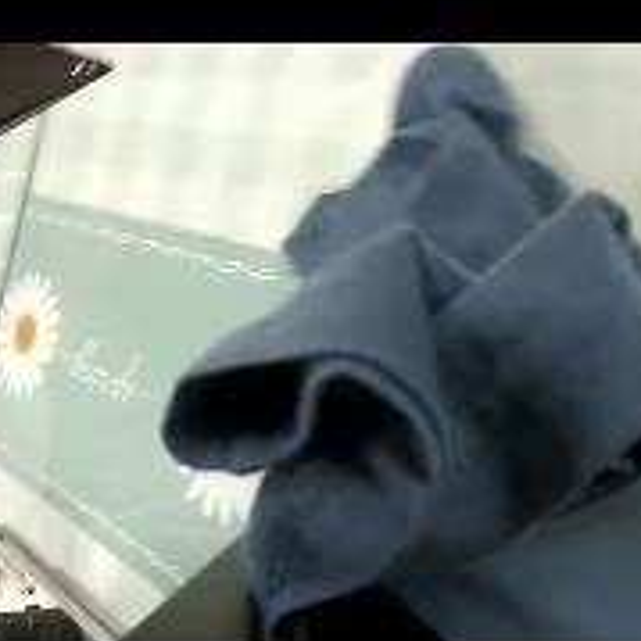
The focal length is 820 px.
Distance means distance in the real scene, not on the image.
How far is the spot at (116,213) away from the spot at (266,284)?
Approximately 21.1 cm.
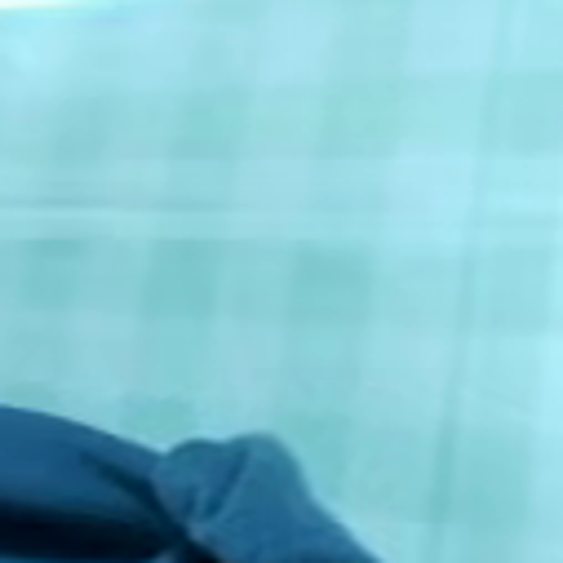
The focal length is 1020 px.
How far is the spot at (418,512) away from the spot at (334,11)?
Approximately 24.6 cm.
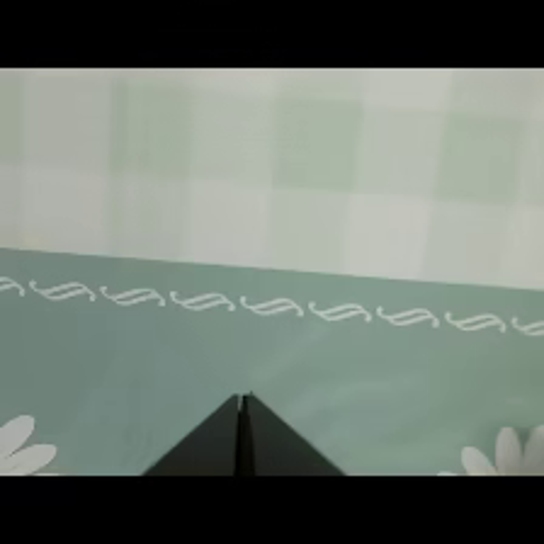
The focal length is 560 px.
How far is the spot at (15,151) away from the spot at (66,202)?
Approximately 3.3 cm.
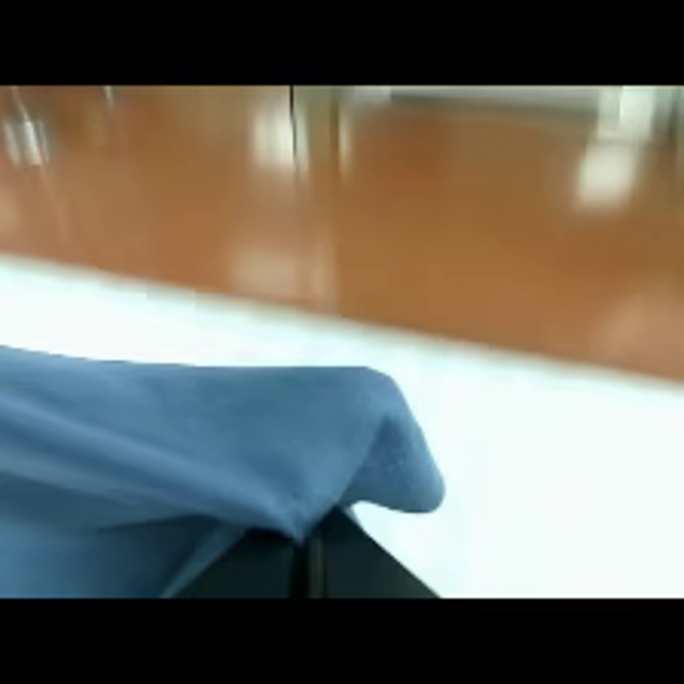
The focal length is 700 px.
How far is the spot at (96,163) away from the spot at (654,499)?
Approximately 91.5 cm.
